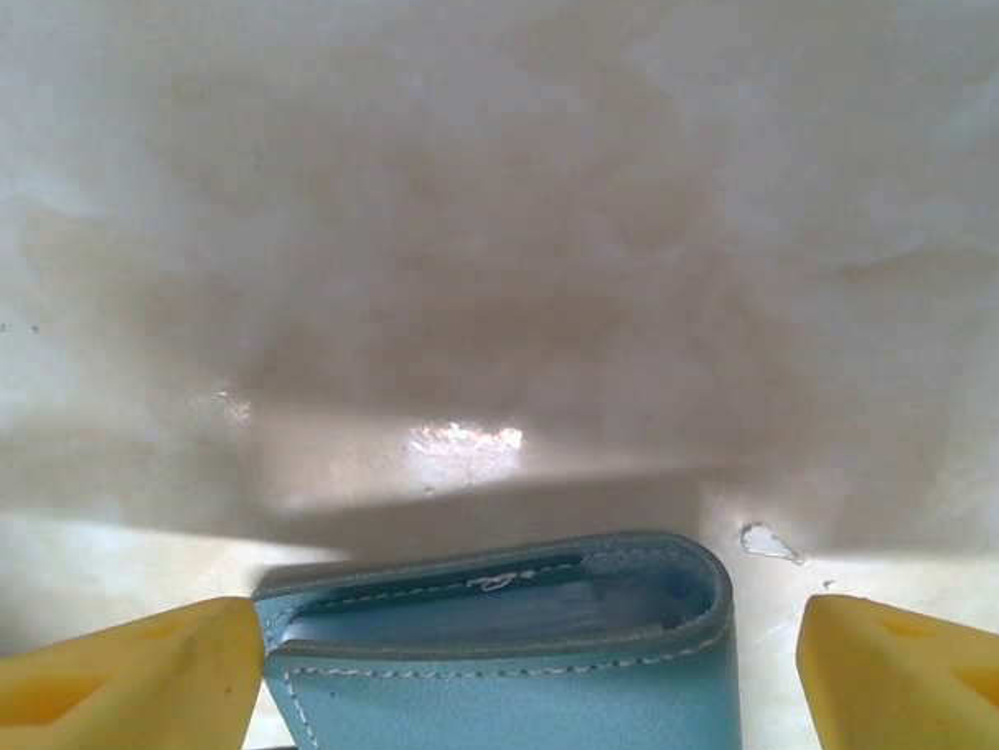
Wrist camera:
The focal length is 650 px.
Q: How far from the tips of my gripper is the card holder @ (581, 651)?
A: 0.009m
